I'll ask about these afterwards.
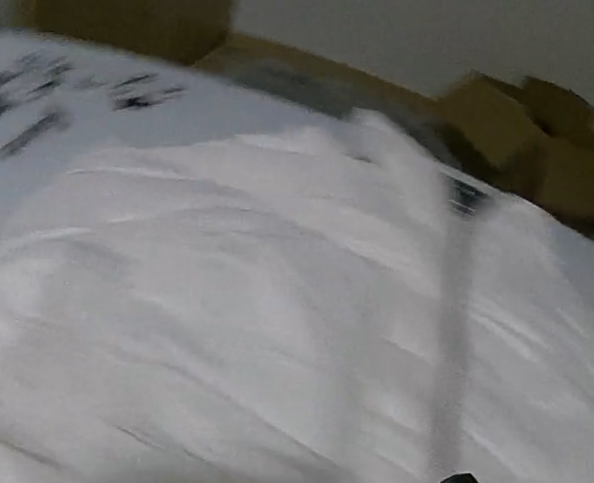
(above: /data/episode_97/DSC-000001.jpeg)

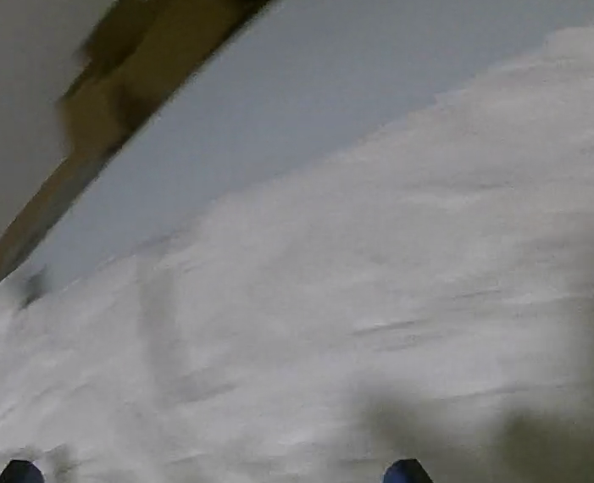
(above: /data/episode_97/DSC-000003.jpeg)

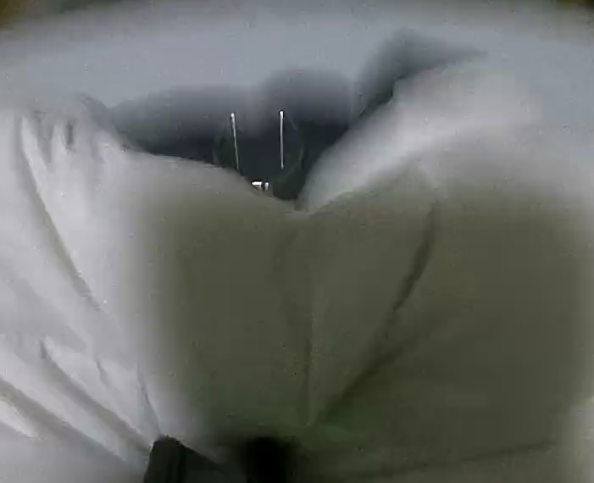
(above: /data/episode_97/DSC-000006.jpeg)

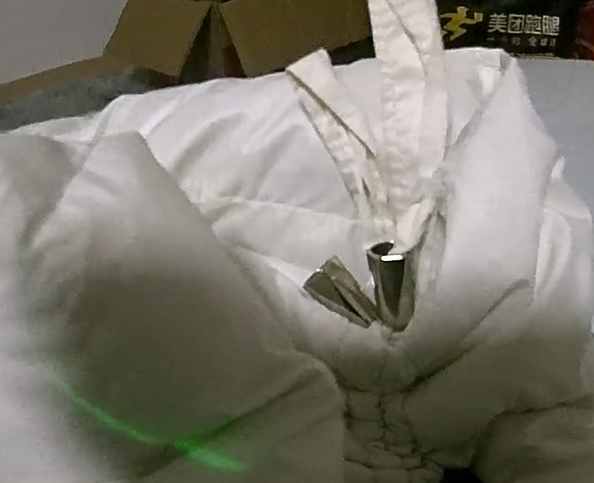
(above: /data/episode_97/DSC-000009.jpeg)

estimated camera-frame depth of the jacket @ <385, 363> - 101 millimetres.
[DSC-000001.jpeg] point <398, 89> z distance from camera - 1594 millimetres.
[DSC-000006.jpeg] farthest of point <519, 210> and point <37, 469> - Point <519, 210>.
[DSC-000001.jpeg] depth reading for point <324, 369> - 245 millimetres.
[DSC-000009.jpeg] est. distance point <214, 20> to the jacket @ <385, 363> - 1013 millimetres.
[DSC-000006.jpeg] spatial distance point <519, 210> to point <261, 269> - 77 millimetres.
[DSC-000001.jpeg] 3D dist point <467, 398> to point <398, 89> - 1465 millimetres.
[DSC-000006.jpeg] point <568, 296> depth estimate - 137 millimetres.
